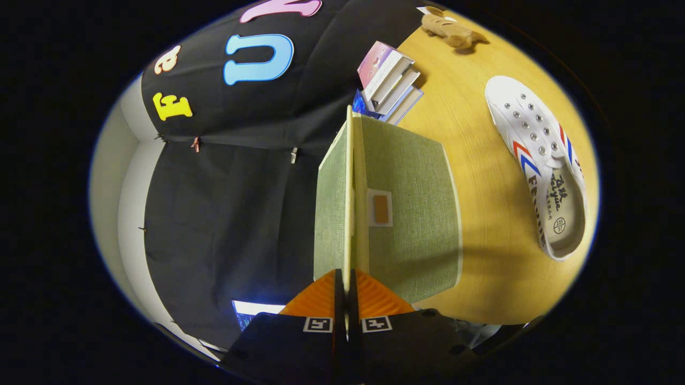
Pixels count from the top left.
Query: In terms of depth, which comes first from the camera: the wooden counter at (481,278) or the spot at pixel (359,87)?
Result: wooden counter at (481,278)
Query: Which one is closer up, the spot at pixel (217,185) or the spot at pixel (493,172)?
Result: spot at pixel (493,172)
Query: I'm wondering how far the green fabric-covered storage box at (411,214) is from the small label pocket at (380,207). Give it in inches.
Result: 1.8
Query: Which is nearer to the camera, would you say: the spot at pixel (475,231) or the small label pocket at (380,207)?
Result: small label pocket at (380,207)
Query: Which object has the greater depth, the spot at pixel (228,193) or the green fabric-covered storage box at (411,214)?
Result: spot at pixel (228,193)
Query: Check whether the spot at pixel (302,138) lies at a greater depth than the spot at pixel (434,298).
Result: yes
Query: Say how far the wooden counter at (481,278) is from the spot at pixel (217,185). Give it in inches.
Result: 48.3
